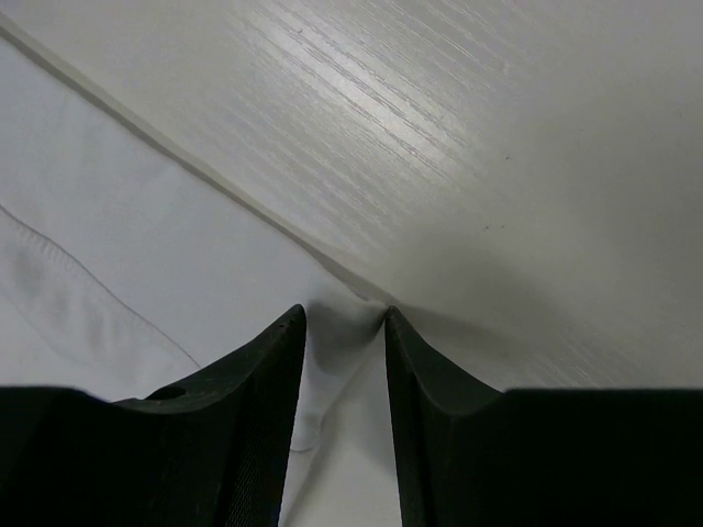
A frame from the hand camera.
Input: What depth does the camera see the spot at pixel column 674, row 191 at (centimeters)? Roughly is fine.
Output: Roughly 12cm
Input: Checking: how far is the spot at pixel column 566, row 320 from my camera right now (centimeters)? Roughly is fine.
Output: Roughly 13cm
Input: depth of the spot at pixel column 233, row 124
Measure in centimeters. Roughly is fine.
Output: Roughly 16cm
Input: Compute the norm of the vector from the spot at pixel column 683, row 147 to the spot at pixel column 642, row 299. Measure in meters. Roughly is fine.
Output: Roughly 0.04m
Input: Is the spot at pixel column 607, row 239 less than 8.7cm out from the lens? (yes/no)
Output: No
